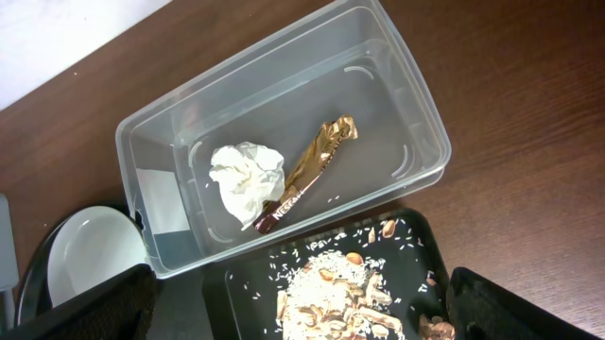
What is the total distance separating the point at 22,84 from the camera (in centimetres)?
53.7

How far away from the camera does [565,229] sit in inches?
11.90

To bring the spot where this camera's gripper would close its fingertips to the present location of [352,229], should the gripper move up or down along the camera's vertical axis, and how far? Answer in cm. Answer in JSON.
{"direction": "down", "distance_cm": 3.5}

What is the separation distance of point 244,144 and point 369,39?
0.634ft

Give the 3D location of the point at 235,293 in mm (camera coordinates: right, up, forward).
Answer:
(-82, -159, 392)

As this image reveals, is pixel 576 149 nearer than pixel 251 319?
Yes

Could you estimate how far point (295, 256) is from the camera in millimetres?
376

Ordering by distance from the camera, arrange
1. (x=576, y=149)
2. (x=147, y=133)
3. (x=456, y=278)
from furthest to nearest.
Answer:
(x=147, y=133), (x=576, y=149), (x=456, y=278)

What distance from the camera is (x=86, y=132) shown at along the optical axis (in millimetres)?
508

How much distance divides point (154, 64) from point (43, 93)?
245mm

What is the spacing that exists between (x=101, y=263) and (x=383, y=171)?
1.418ft

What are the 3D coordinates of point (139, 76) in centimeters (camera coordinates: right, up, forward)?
(-25.7, 15.0, 48.9)

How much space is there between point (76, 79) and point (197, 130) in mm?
289

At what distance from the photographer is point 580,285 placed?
0.963ft

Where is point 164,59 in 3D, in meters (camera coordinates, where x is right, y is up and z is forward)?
(-0.211, 0.173, 0.477)

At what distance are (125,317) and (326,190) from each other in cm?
30.4

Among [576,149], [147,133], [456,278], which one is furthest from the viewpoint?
[147,133]

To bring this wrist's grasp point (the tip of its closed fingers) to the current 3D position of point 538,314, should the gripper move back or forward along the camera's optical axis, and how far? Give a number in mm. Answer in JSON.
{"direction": "back", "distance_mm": 31}

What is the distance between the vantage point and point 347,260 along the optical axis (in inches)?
14.06

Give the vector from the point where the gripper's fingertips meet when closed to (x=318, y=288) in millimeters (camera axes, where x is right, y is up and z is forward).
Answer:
(22, -106, 267)

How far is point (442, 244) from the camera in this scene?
0.332 metres

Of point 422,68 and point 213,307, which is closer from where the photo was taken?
point 422,68

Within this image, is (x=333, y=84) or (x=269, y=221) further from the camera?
(x=333, y=84)

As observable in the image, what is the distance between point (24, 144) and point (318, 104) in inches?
21.49

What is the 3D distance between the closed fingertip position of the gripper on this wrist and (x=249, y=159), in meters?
0.278

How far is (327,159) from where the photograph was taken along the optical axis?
0.354m

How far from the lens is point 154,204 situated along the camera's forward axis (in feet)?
1.161
